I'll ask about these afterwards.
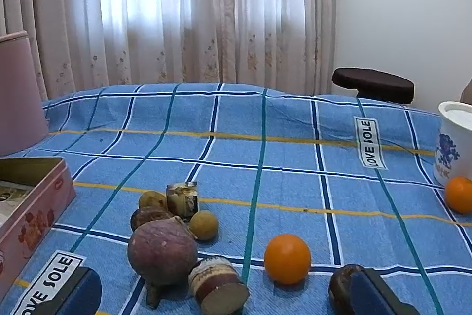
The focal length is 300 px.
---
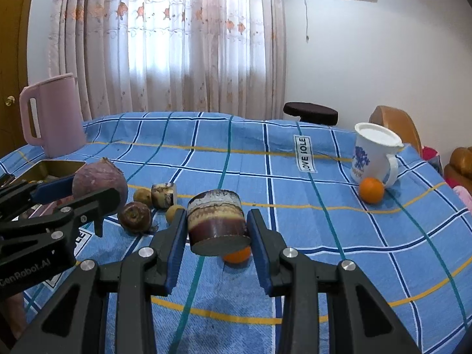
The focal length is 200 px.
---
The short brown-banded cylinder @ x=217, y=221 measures 0.03 m across.
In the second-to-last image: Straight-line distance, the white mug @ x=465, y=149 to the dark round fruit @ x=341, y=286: 0.26 m.
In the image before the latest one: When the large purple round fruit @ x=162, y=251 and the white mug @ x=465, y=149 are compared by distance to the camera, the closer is the large purple round fruit.
